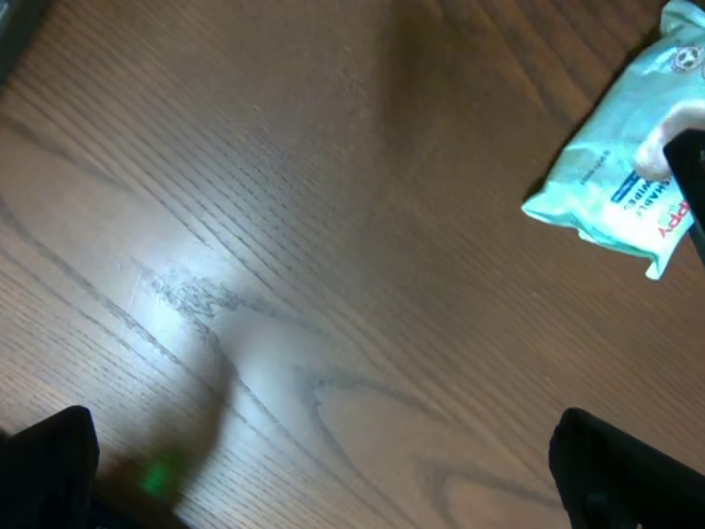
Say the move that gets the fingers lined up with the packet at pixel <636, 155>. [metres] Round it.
Roughly 0.16 meters right and 0.02 meters up.
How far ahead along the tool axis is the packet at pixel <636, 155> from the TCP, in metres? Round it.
That'd be 0.18 meters.
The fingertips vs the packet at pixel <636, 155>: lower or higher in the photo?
The fingertips are lower in the photo.
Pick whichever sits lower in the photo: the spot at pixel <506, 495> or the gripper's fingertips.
In the photo, the spot at pixel <506, 495> appears lower than the gripper's fingertips.
